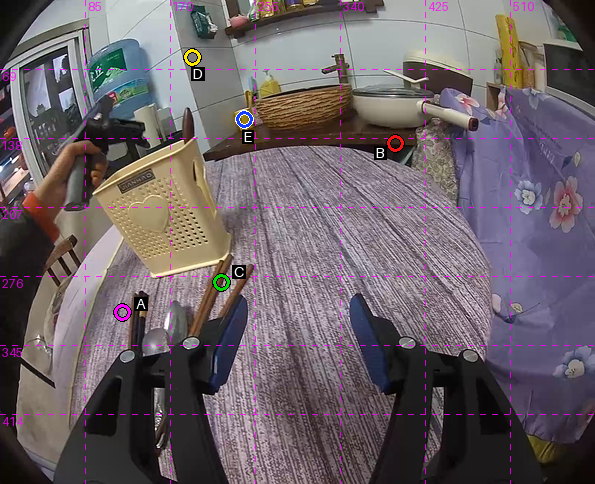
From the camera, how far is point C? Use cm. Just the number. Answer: 25.7
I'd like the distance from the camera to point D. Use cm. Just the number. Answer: 64.3
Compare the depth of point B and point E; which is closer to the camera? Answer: point B
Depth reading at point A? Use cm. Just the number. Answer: 24.3
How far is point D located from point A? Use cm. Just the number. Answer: 96.4
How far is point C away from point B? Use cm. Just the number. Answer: 62.4
